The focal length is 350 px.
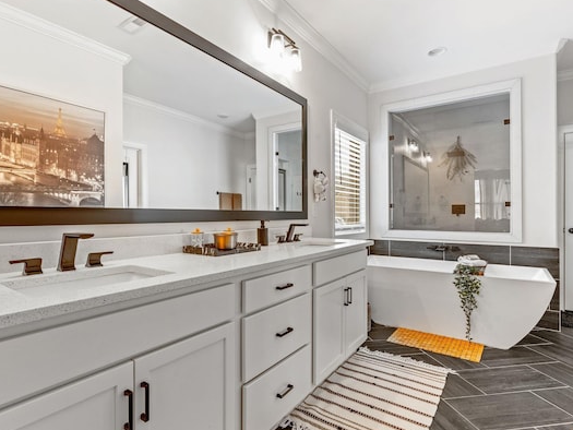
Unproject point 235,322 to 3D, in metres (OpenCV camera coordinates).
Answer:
(-0.21, 0.43, 1.38)

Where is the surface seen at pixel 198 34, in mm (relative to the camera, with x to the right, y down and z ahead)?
(-511, -1039, 1969)

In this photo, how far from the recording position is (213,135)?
210 cm

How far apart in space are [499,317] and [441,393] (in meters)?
1.17

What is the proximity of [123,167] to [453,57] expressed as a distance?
3.60 m

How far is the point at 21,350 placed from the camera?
0.75 metres

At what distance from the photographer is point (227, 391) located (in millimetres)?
1333

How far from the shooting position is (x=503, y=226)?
3768 millimetres

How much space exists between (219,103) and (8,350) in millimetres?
1737

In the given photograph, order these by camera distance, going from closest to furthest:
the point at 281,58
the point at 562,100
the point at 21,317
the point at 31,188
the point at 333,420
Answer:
the point at 21,317
the point at 31,188
the point at 333,420
the point at 281,58
the point at 562,100

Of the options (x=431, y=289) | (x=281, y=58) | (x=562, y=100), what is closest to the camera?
(x=281, y=58)

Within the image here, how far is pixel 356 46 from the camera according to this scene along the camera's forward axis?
341 centimetres

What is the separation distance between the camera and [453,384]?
238cm

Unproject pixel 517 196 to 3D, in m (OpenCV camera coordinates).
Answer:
(2.36, -0.18, 3.65)

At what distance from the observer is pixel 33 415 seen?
0.77m

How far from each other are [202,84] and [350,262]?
4.98 feet

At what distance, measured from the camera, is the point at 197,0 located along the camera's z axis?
1967 millimetres

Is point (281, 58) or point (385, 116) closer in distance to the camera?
point (281, 58)

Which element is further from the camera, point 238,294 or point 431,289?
point 431,289

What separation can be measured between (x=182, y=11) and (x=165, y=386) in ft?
6.10

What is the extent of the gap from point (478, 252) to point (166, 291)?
3.68 meters

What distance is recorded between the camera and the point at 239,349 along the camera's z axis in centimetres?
142

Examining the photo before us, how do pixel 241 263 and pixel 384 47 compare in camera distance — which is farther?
pixel 384 47
